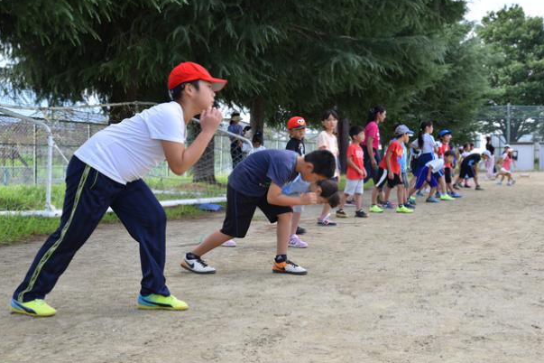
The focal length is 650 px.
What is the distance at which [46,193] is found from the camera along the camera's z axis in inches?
367

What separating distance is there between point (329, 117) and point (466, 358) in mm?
5717

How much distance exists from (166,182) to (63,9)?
17.5ft

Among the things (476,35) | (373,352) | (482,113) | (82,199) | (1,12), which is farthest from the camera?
(482,113)

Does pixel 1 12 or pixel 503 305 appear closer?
pixel 503 305

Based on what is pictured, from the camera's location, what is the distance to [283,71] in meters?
12.0

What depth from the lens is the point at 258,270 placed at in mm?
5834

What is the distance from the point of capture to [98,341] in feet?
11.8

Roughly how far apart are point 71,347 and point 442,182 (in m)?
12.2

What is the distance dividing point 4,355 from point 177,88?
183 centimetres

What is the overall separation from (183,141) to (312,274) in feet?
7.12

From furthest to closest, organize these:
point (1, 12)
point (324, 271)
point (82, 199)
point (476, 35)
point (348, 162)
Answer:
point (476, 35) > point (348, 162) > point (1, 12) > point (324, 271) > point (82, 199)

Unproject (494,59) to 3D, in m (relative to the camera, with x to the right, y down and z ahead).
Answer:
(10.02, -5.50, 29.29)

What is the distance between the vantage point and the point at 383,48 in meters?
12.5

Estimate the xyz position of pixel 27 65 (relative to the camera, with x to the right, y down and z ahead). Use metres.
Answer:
(-4.37, -2.07, 11.62)

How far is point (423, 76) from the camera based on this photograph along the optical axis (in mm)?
15029

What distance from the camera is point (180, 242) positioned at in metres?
7.76

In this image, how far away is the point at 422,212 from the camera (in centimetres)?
1156

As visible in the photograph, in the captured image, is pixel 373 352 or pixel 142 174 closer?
pixel 373 352

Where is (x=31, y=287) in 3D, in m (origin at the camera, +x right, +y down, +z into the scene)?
(-1.52, 0.67, 4.09)

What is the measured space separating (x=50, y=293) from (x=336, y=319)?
87.1 inches

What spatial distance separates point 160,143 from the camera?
13.0ft

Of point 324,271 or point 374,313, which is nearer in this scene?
point 374,313
